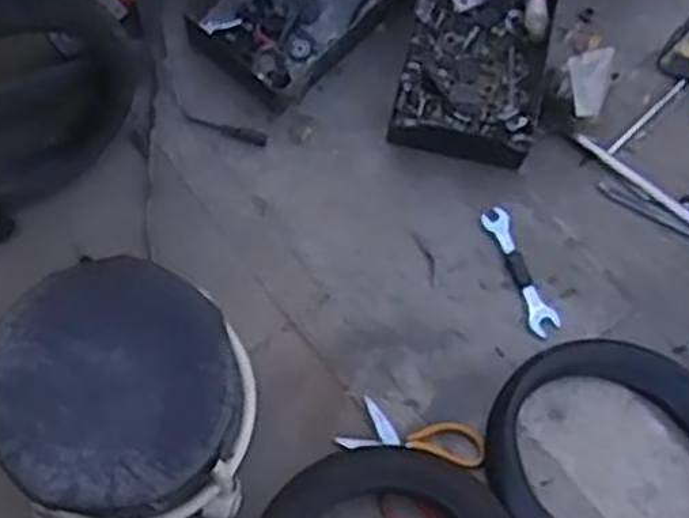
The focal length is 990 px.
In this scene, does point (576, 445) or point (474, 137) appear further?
point (474, 137)

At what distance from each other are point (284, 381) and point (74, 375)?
0.337 meters

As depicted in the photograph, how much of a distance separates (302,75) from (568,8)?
45.0 centimetres

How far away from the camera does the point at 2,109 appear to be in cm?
143.3

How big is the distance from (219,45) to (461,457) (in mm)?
736

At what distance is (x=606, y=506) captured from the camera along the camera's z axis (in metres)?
1.383

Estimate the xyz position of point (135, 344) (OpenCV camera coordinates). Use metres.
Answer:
(-0.255, 0.104, 1.198)

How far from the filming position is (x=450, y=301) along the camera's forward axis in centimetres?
147.1

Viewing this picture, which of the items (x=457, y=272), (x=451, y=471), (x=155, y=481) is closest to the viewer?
(x=155, y=481)

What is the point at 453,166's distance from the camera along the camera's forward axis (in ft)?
5.061

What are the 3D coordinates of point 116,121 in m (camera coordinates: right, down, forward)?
(-0.326, -0.196, 1.414)

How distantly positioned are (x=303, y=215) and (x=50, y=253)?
0.380 meters

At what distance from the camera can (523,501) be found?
1.367 m

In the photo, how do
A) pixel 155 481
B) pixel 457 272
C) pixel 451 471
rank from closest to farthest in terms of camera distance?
pixel 155 481
pixel 451 471
pixel 457 272

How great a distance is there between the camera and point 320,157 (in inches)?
60.31

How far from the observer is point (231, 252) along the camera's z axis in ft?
4.782

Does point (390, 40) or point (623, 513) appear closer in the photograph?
point (623, 513)

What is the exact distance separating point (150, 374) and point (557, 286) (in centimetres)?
64.7

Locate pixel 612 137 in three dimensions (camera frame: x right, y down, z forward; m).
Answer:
(0.417, -0.188, 1.591)

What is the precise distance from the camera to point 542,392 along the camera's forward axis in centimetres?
141.1

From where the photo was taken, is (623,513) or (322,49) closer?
(623,513)

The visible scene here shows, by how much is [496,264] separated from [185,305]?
50.8 centimetres

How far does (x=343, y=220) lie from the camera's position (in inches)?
59.10
